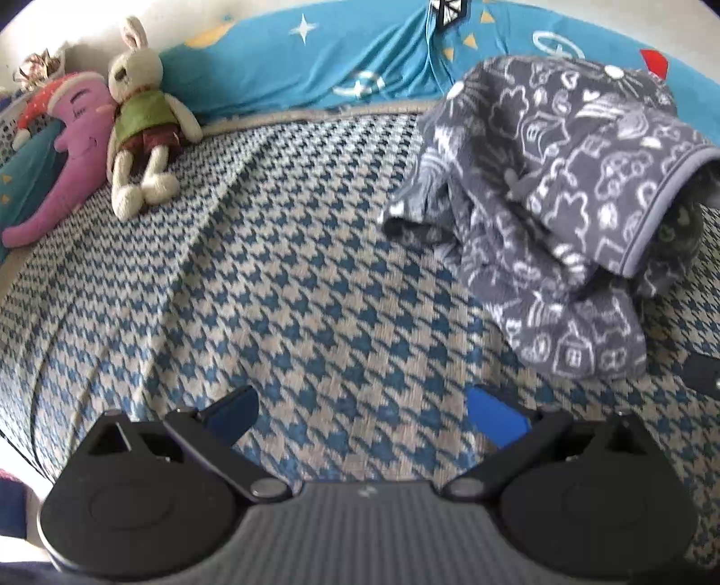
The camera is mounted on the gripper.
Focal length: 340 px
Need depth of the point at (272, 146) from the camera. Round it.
Roughly 39 cm
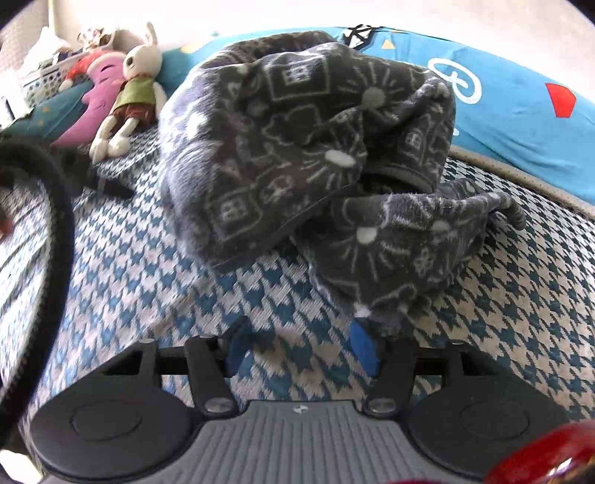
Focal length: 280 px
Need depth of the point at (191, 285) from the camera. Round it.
Roughly 19 cm
